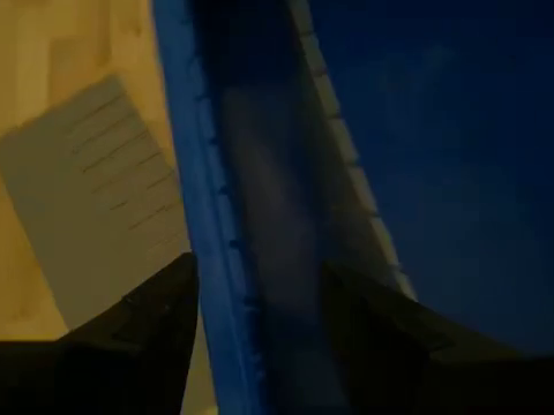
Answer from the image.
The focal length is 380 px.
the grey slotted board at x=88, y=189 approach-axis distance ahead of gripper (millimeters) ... 332
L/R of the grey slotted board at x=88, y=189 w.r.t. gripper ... left
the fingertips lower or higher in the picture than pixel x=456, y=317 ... higher
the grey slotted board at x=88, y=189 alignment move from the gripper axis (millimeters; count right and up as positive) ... (-173, -79)
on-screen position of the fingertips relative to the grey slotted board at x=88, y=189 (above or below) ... below
